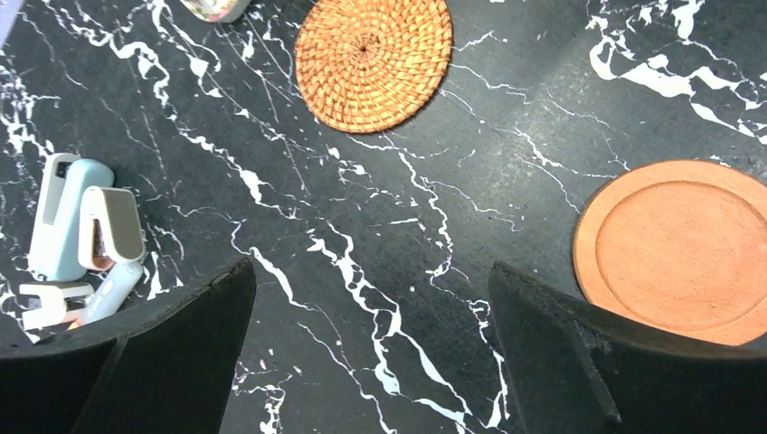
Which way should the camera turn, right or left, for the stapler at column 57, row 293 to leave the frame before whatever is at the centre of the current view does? right
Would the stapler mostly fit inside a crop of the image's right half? no
